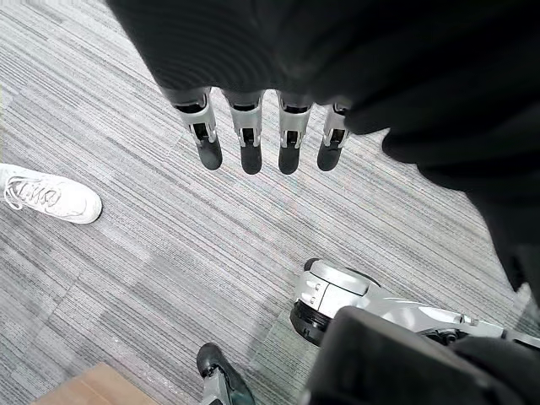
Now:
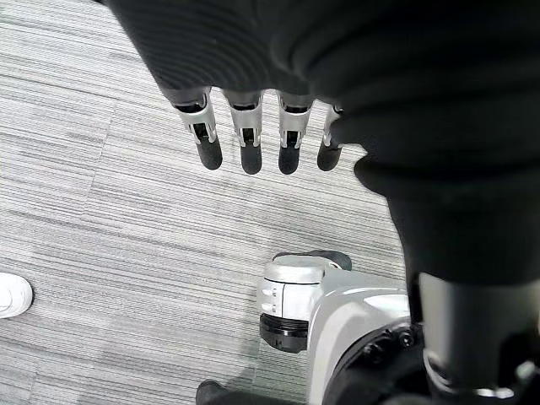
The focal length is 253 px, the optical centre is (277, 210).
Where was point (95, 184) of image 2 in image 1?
[182, 139]
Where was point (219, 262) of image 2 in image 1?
[258, 244]
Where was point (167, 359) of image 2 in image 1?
[185, 310]
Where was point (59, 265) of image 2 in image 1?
[130, 196]
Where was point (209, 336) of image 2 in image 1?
[227, 305]
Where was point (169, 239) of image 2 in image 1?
[224, 208]
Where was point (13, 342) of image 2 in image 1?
[69, 245]
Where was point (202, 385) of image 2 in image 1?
[206, 345]
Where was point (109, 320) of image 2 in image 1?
[152, 257]
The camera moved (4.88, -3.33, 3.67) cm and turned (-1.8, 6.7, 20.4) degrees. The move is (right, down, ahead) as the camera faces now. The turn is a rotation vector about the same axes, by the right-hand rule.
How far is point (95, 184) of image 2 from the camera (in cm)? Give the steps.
Match in image 1: (182, 139)
Lens distortion: small
Corrected for the turn = (182, 139) rotated by (1.8, -6.7, -20.4) degrees = (124, 172)
Shift in x = 124 - 95 = 29 px
Pixels from centre = 124 - 277 = -153 px
Depth = (focal length · move right - pixels from centre · move ahead) / shift = (253 · 4.88 - (-153) · 3.67) / 29 = (1234.64 - (-561.51)) / 29 = 1796.15 / 29 = 61.9 cm
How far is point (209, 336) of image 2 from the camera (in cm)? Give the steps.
Match in image 1: (227, 305)
Lens distortion: small
Corrected for the turn = (227, 305) rotated by (1.8, -6.7, -20.4) degrees = (233, 315)
Shift in x = 233 - 209 = 24 px
Pixels from centre = 233 - 277 = -44 px
Depth = (focal length · move right - pixels from centre · move ahead) / shift = (253 · 4.88 - (-44) · 3.67) / 24 = (1234.64 - (-161.48)) / 24 = 1396.12 / 24 = 58.2 cm
